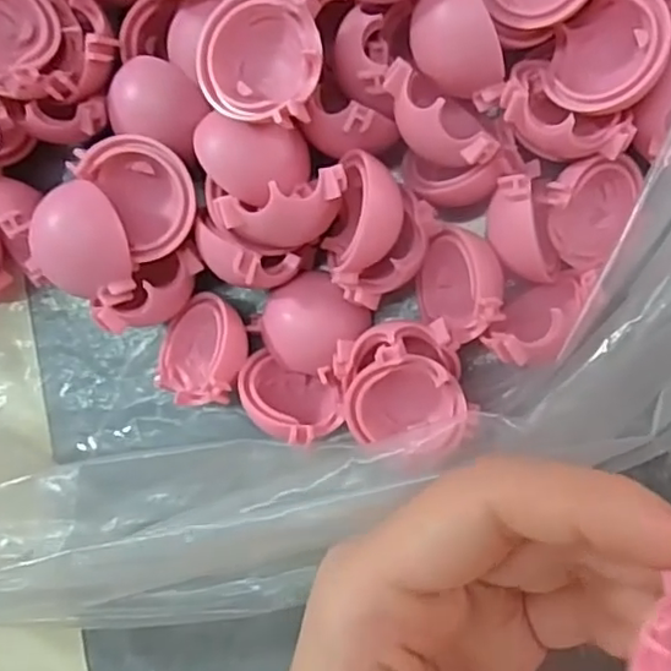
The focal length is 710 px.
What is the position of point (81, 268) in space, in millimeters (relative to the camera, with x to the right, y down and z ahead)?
(-61, -16, 179)

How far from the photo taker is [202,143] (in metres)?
0.175

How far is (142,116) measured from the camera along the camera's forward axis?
179mm

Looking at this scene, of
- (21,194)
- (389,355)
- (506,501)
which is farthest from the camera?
(21,194)

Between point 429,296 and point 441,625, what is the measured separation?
0.082 metres

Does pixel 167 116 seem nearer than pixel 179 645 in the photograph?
Yes

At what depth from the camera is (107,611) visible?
0.182 metres

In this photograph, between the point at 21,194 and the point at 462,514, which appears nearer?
the point at 462,514

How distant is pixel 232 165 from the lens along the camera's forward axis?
174 millimetres

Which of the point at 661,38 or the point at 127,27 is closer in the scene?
the point at 661,38

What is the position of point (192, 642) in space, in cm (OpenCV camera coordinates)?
(-4.0, 8.7, 20.8)

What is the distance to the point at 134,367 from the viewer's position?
20.8cm

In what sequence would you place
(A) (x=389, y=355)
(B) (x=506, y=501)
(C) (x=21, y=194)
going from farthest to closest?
(C) (x=21, y=194) > (A) (x=389, y=355) > (B) (x=506, y=501)

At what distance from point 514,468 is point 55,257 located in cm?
12.1

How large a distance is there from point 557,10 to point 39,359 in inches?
6.62

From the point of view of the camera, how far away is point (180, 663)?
209 millimetres

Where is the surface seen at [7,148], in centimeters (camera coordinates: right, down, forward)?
(-8.9, -5.1, 20.3)

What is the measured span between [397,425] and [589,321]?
5.6cm

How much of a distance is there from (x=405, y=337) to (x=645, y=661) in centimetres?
8.9

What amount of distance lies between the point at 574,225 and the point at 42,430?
0.159m

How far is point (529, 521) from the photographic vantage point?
0.406ft

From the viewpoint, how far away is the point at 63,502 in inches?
7.18

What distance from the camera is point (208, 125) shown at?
0.176 meters
